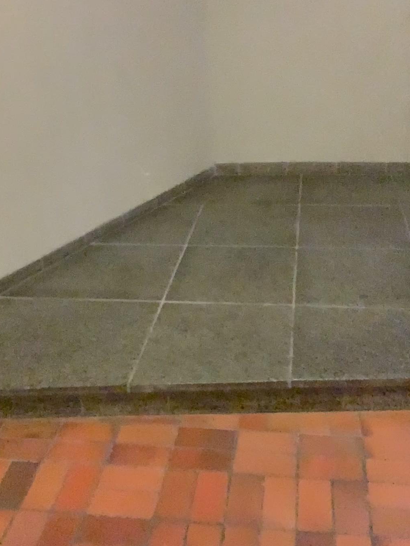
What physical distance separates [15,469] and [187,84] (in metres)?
2.49

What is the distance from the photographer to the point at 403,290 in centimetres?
266

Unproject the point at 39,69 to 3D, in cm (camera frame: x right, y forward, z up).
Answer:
(-70, 280, 86)

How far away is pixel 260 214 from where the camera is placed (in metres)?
3.52

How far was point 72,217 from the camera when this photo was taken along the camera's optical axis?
316cm

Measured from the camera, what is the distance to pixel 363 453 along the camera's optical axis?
6.67 ft

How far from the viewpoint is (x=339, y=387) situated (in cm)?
219

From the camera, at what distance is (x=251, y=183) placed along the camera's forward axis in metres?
3.96

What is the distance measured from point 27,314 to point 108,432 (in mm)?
709

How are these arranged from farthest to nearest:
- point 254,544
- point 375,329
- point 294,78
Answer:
point 294,78
point 375,329
point 254,544

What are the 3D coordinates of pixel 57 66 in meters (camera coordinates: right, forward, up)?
(-0.64, 2.89, 0.90)

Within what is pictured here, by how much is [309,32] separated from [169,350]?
2.32 metres

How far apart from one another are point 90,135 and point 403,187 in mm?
1826

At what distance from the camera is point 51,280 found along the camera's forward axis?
115 inches

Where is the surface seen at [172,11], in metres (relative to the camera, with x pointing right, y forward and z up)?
(-0.17, 3.54, 1.40)

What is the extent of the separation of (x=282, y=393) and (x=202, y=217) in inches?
60.2

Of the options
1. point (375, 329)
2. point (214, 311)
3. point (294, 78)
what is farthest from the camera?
point (294, 78)

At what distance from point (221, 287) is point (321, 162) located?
1.68 m

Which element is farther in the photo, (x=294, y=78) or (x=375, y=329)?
(x=294, y=78)

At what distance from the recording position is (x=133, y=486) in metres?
1.96

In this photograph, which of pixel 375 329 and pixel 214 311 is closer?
pixel 375 329

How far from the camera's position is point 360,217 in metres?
3.41
